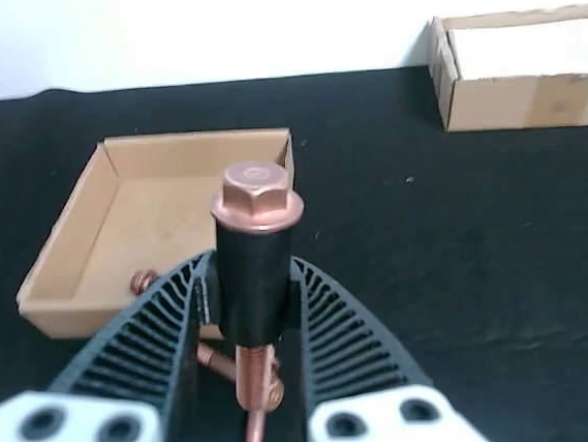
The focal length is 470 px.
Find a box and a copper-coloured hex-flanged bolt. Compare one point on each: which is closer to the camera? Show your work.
Box: pixel (135, 213), depth ≈ 37.1 cm
Copper-coloured hex-flanged bolt: pixel (257, 199), depth ≈ 10.6 cm
Comparison: 10.6 < 37.1
Closer: copper-coloured hex-flanged bolt
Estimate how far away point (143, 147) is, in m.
0.375
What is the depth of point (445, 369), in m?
0.257
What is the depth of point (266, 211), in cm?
10.9
